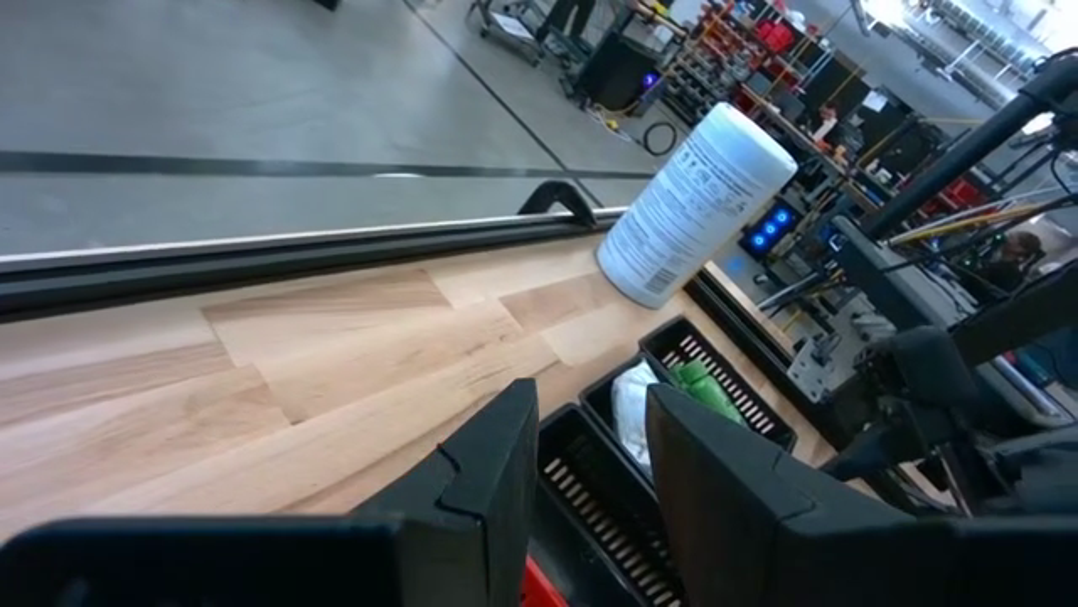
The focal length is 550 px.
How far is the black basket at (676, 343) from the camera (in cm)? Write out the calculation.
Physical span ≈ 16.0 cm
Opposite edges: (658, 330), (795, 435)
Span in the image = √((795 - 658)² + (435 - 330)²) = 173 px
Depth = focal length · physical span / span in the image = 550 · 16.0 / 173 = 50.9 cm
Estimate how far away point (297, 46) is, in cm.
271.6
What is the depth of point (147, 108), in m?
1.806
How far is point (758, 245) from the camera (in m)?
4.606
